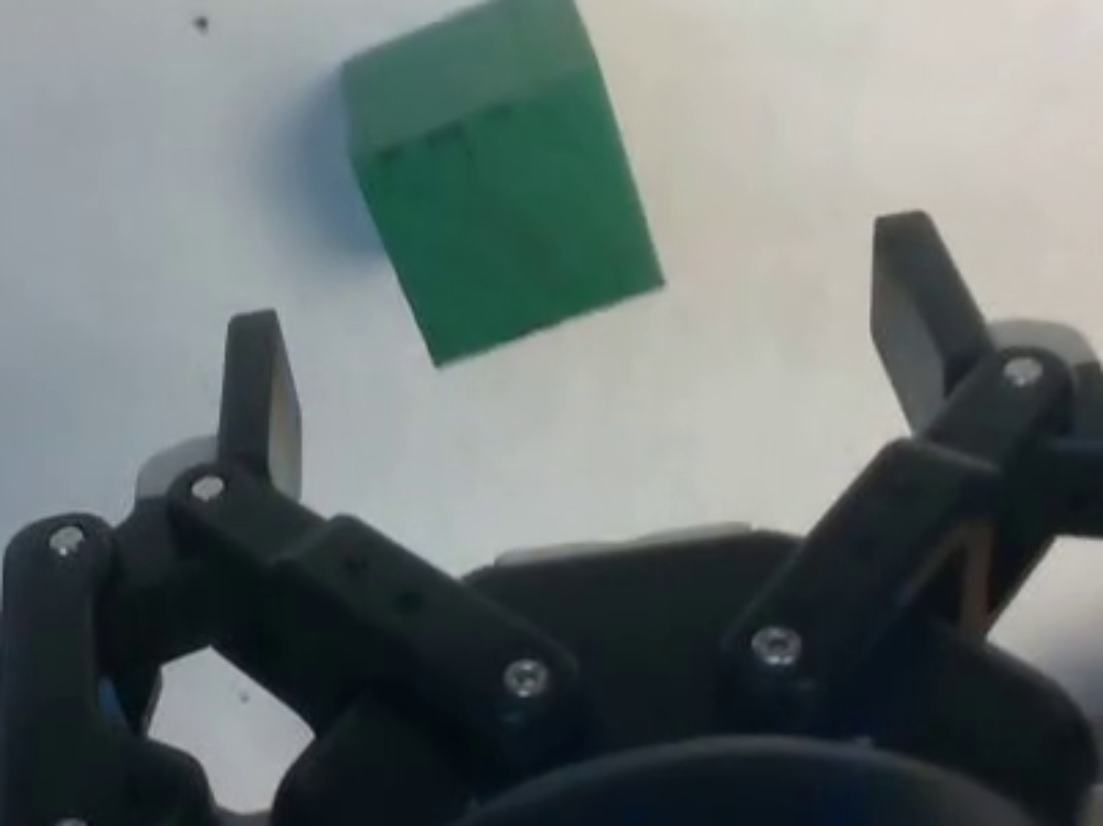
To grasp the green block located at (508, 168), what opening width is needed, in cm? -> The estimated width of the green block located at (508, 168) is 4.6 cm.
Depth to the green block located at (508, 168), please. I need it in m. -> The green block located at (508, 168) appears at a camera distance of 0.301 m.
